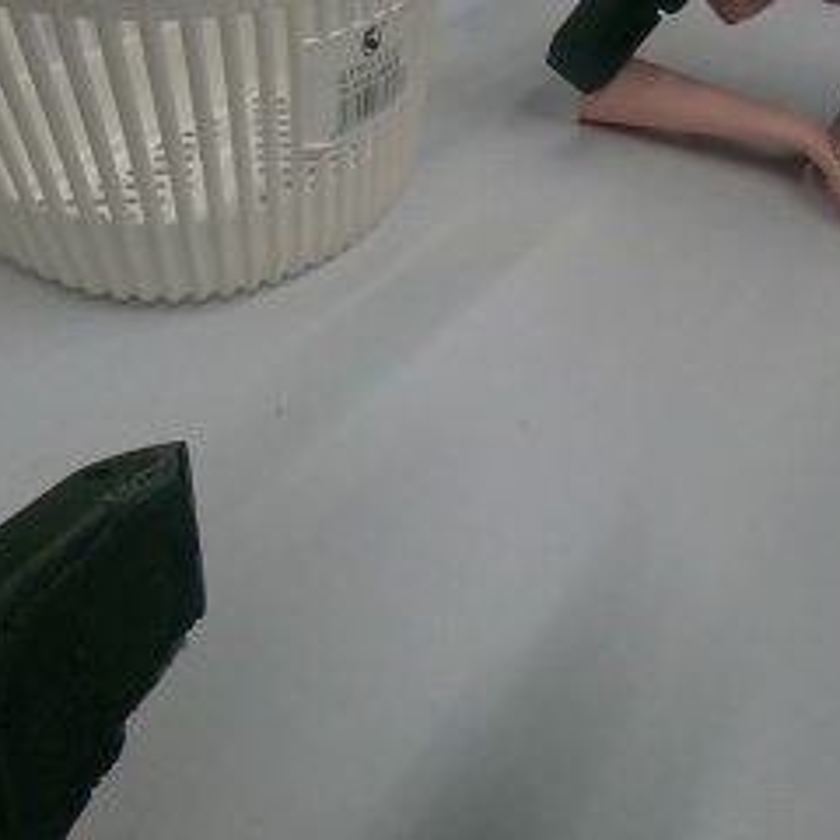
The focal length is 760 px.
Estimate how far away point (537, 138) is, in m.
0.319
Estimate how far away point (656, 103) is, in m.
0.311
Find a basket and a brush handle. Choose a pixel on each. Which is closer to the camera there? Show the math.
Basket: pixel (173, 138), depth ~ 18.0 cm
Brush handle: pixel (652, 96), depth ~ 31.0 cm
Compare the depths: 18.0 < 31.0
Answer: basket
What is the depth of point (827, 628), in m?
0.187
